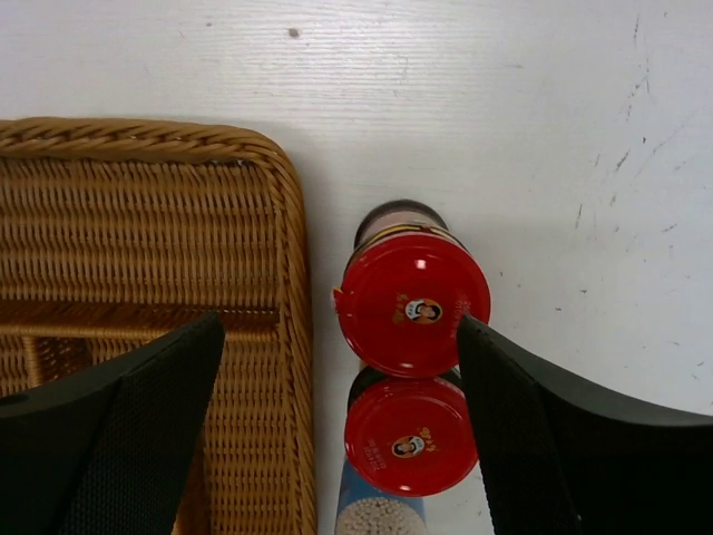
> Tell me how far into the scene pixel (636, 310) sits, measured from the camera. [cm] A rough figure will do.
About 32 centimetres
> How far is pixel (660, 268) from me, looking through this camera? [cm] A rough figure will do.
About 31 centimetres
> Estimate the distance from the camera to pixel (676, 333). [cm] A rough figure will do.
About 32 centimetres
> In terms of distance to the camera, which is greater: pixel (676, 54) or pixel (126, 515)?
Pixel (676, 54)
